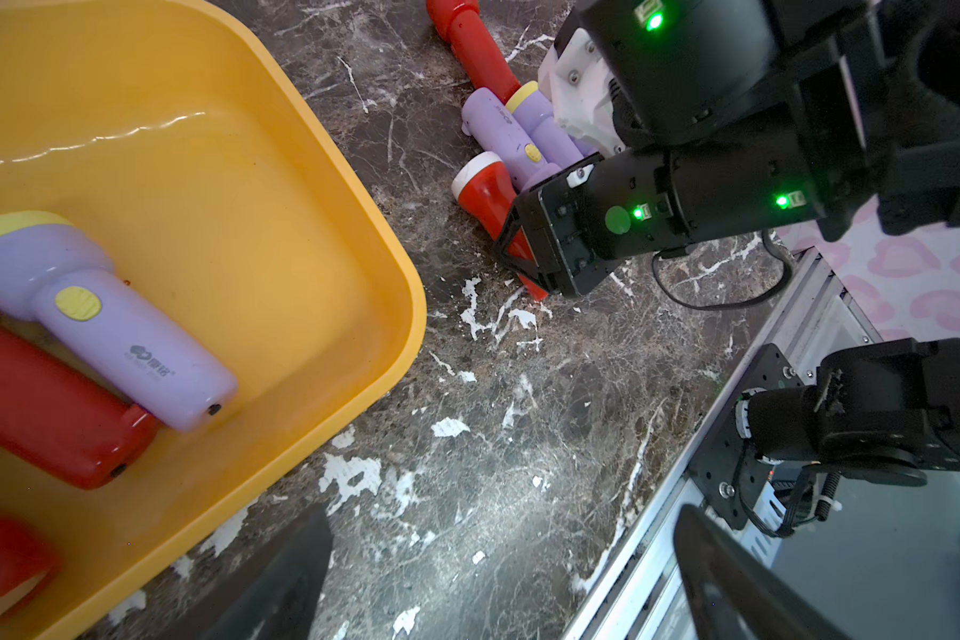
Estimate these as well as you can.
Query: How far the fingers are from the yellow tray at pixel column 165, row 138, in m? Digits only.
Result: 0.308
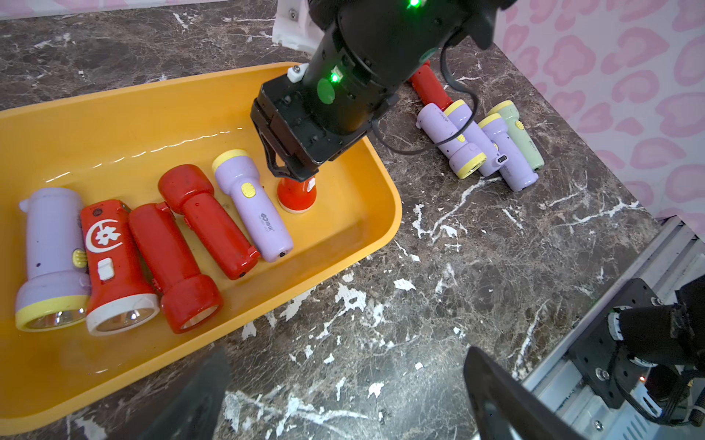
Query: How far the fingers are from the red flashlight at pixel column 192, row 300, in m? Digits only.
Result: 0.176
